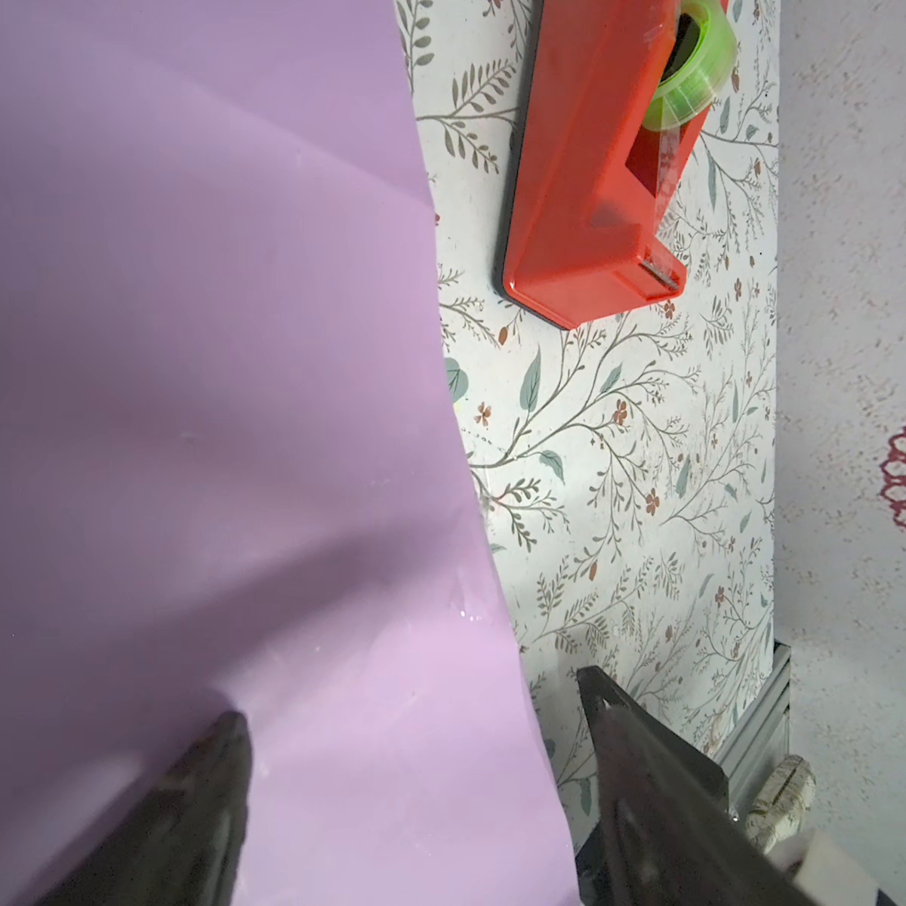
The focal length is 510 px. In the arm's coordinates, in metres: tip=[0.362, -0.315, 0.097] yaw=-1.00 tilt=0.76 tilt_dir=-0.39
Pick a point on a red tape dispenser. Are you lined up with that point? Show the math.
Red tape dispenser: at (634, 61)
Spot straight below the gripper: (235, 590)
Offset right in the image ≈ 0.143 m
Offset up in the image ≈ 0.190 m
Image right, in the arm's axes = (cos(yaw), sin(yaw)) = (cos(-1.00), sin(-1.00)) = (0.540, -0.841)
Image up, in the arm's axes = (-sin(yaw), cos(yaw)) = (0.841, 0.540)
Move = offset right * image right + offset up * image up = 0.143 * (0.540, -0.841) + 0.190 * (0.841, 0.540) = (0.237, -0.018) m
Goal = tip + move = (0.362, -0.315) + (0.237, -0.018) = (0.599, -0.333) m
Length of the move = sqrt(0.237^2 + (-0.018)^2) = 0.238 m
Lined up (within 0.02 m)? 0.238 >= 0.02, so no
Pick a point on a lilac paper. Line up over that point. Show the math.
Lilac paper: at (90, 180)
Spot straight below the gripper: (235, 590)
Offset right in the image ≈ -0.047 m
Offset up in the image ≈ 0.087 m
Image right, in the arm's axes = (cos(yaw), sin(yaw)) = (cos(-1.00), sin(-1.00)) = (0.540, -0.841)
Image up, in the arm's axes = (-sin(yaw), cos(yaw)) = (0.841, 0.540)
Move = offset right * image right + offset up * image up = -0.047 * (0.540, -0.841) + 0.087 * (0.841, 0.540) = (0.048, 0.087) m
Goal = tip + move = (0.362, -0.315) + (0.048, 0.087) = (0.410, -0.228) m
Length of the move = sqrt(0.048^2 + 0.087^2) = 0.099 m
Lined up to begin with (within 0.02 m)? 0.099 >= 0.02, so no
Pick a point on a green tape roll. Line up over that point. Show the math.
Green tape roll: at (705, 51)
Spot straight below the gripper: (235, 590)
Offset right in the image ≈ 0.166 m
Offset up in the image ≈ 0.194 m
Image right, in the arm's axes = (cos(yaw), sin(yaw)) = (cos(-1.00), sin(-1.00)) = (0.540, -0.841)
Image up, in the arm's axes = (-sin(yaw), cos(yaw)) = (0.841, 0.540)
Move = offset right * image right + offset up * image up = 0.166 * (0.540, -0.841) + 0.194 * (0.841, 0.540) = (0.253, -0.035) m
Goal = tip + move = (0.362, -0.315) + (0.253, -0.035) = (0.615, -0.350) m
Length of the move = sqrt(0.253^2 + (-0.035)^2) = 0.255 m
Lined up to begin with (within 0.02 m)? 0.255 >= 0.02, so no
